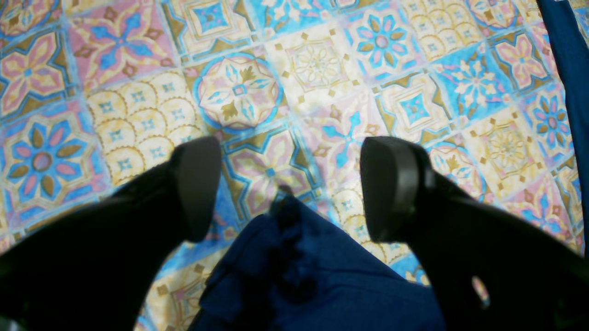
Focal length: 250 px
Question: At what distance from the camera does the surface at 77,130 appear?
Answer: roughly 22.5 centimeters

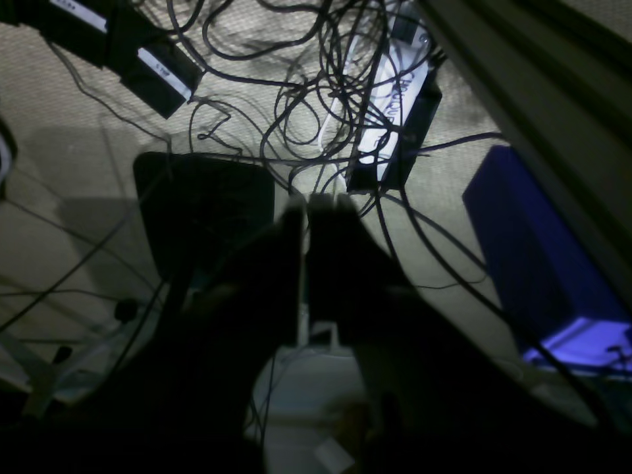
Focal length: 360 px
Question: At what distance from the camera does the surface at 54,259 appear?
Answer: roughly 85.6 centimeters

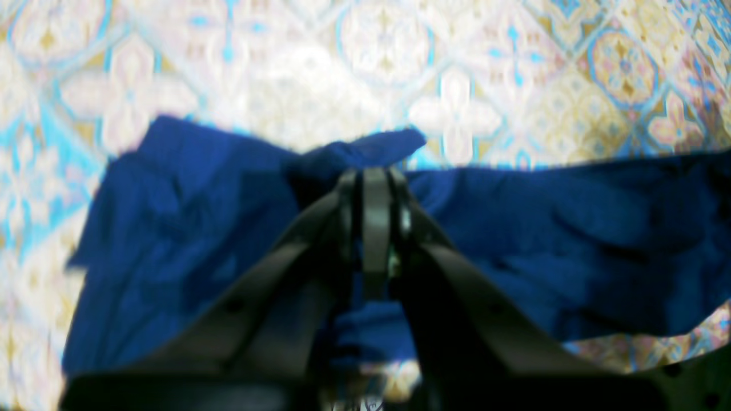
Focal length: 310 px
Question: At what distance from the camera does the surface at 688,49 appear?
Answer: roughly 32.6 centimeters

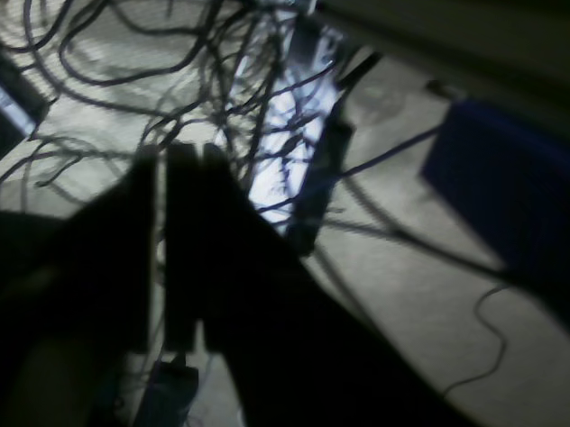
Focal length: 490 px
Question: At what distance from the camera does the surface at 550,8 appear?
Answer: roughly 23.2 centimeters

